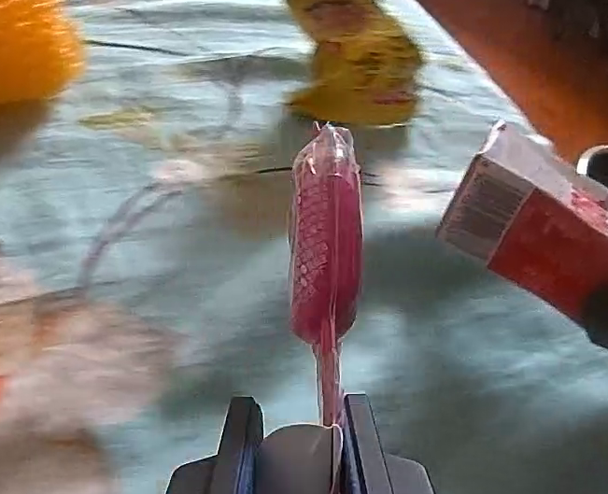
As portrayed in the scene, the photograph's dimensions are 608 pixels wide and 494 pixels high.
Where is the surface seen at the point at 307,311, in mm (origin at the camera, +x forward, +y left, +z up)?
(109, -1, -12)

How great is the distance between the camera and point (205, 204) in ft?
0.644

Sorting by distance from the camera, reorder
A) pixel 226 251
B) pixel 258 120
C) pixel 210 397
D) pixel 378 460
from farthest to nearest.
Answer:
pixel 258 120 → pixel 226 251 → pixel 210 397 → pixel 378 460

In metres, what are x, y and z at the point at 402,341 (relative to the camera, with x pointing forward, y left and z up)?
(0.178, -0.030, -0.029)

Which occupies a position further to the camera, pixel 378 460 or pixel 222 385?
pixel 222 385

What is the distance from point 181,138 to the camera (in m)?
0.216

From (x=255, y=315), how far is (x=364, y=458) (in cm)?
8.4

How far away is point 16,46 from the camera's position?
0.620 feet

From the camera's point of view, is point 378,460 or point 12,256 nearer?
point 378,460

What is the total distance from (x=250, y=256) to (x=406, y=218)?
0.201ft

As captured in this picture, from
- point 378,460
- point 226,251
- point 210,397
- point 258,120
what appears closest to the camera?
point 378,460

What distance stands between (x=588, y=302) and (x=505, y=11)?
2.076m

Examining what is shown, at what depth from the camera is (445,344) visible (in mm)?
181

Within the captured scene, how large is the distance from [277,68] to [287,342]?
150 mm

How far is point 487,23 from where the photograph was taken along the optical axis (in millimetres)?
1767

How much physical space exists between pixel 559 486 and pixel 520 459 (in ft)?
0.052

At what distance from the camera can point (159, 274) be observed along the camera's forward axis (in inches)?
6.84

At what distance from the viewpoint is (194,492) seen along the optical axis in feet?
0.282

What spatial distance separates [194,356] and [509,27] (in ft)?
6.491

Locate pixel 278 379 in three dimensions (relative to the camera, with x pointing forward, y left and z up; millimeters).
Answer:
(158, 7, -37)

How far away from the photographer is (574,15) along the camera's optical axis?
209.6 cm

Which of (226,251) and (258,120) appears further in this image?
(258,120)

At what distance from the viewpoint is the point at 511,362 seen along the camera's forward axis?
0.182m
